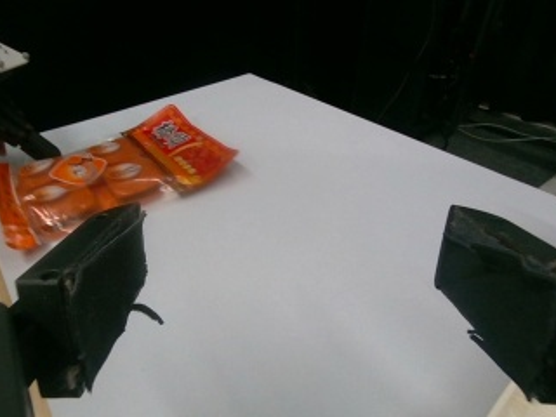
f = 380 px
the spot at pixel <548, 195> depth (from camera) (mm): 435
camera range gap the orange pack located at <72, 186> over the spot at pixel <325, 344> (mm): 121
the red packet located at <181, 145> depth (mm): 472
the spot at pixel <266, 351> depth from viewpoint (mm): 271
